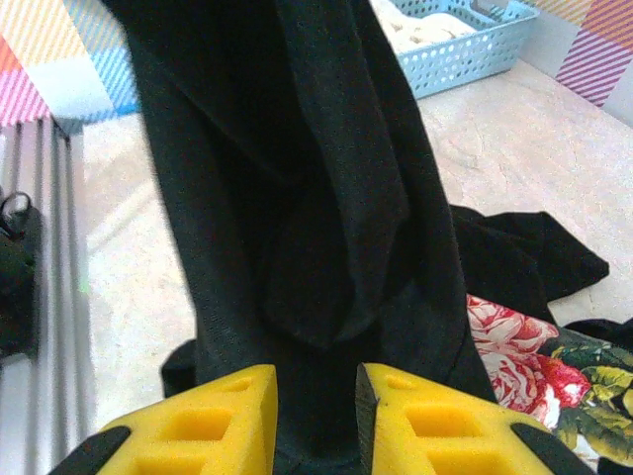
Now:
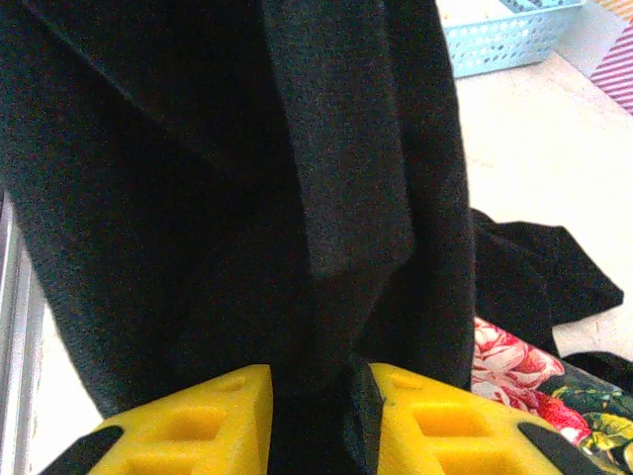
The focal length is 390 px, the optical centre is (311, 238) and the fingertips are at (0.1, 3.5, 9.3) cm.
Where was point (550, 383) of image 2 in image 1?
[548, 345]
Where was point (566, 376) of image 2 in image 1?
[560, 338]
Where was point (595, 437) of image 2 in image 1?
[596, 390]
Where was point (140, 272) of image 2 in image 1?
[224, 259]
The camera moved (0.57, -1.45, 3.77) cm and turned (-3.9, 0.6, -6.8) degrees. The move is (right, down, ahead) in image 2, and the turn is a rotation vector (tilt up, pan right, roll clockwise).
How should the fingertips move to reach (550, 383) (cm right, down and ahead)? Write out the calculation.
In image 1: (548, 345)
Lens distortion: small
Without the rotation = (548, 345) rotated by (3.9, -0.6, 6.8) degrees = (526, 343)
Shift in y = 343 - 383 = -40 px
Pixels from centre = 343 - 238 = 105 px
Depth = (focal length * move down - pixels from centre * move ahead) / shift = (390 * (-1.45) - 105 * 3.77) / (-40) = (-565.5 - 395.85) / (-40) = -961.35 / (-40) = 24.0 cm
Right of the camera = (x - centre x) * depth / focal length = (550 - 311) * 24.0 / 390 = 14.7 cm
Down from the camera = (y - centre y) * depth / focal length = (383 - 238) * 24.0 / 390 = 8.9 cm
From the fingertips = (right, down, depth) - fingertips = (14.7, 8.9, 24.0) - (0.1, 3.5, 9.3) = (14.6, 5.4, 14.7) cm
If I closed now, would that point be between the fingertips? no
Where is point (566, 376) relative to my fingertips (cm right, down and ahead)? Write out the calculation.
In image 1: (560, 338)
Lens distortion: small
Without the rotation = (560, 338) rotated by (3.9, -0.6, 6.8) degrees = (538, 337)
Shift in y = 337 - 376 = -39 px
Pixels from centre = 337 - 238 = 99 px
Depth = (focal length * move down - pixels from centre * move ahead) / shift = (390 * (-1.45) - 99 * 3.77) / (-39) = (-565.5 - 373.23) / (-39) = -938.73 / (-39) = 24.1 cm
Right of the camera ≈ 15.9 cm
Down from the camera ≈ 8.6 cm
From the fingertips = (right, down, depth) - fingertips = (15.9, 8.6, 24.1) - (0.1, 3.5, 9.3) = (15.8, 5.1, 14.8) cm
If I closed now, would that point be between the fingertips? no
